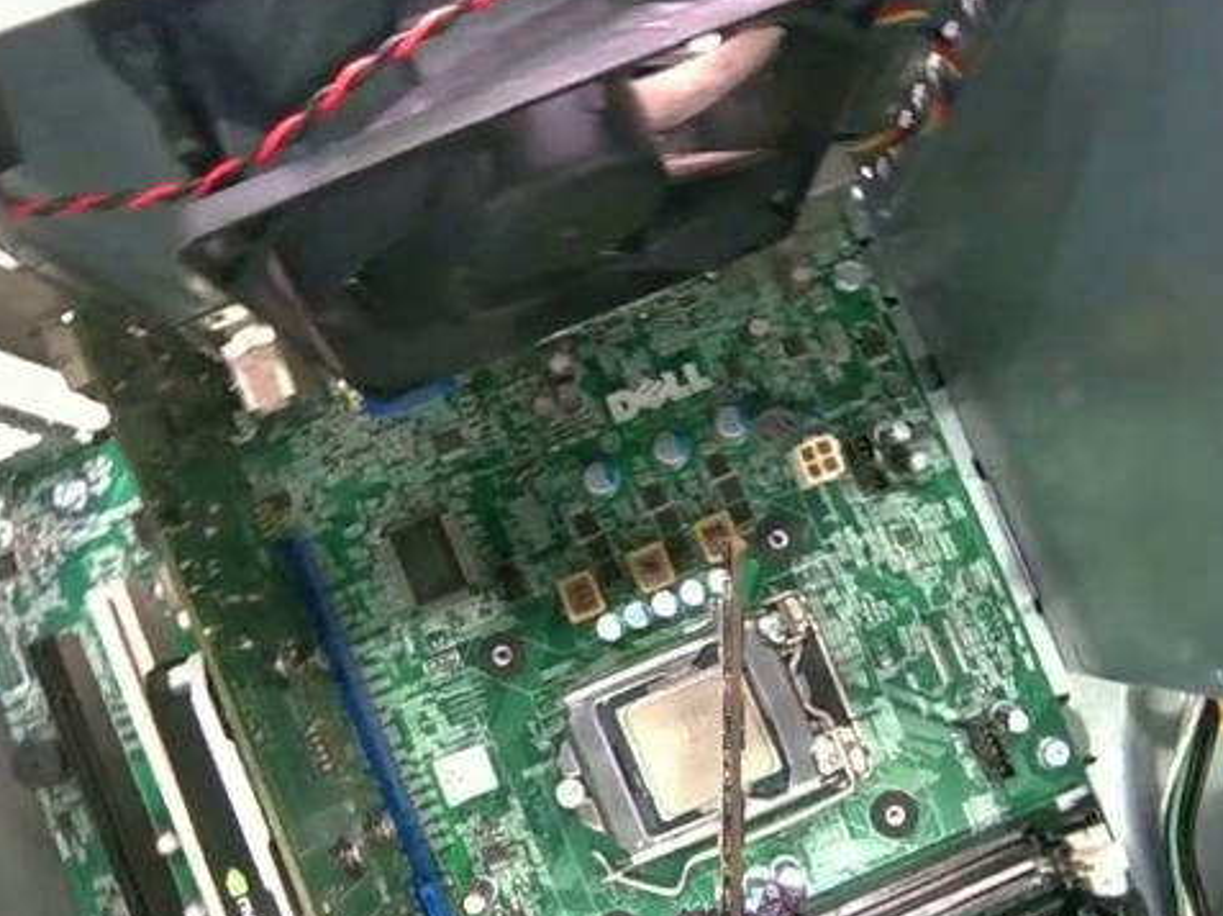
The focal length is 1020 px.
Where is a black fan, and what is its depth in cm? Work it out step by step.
Position in the image: (552, 180)
Endpoints: (236, 297), (860, 47)
Size in pixels = √((860 - 236)² + (297 - 47)²) = 672 px
Actual size ≈ 9.1 cm
Distance from the camera = focal length × actual size / size in pixels = 1020 × 9.1 / 672 = 13.8 cm
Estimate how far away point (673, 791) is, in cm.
24.8
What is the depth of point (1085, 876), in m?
0.243
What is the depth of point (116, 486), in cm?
25.5
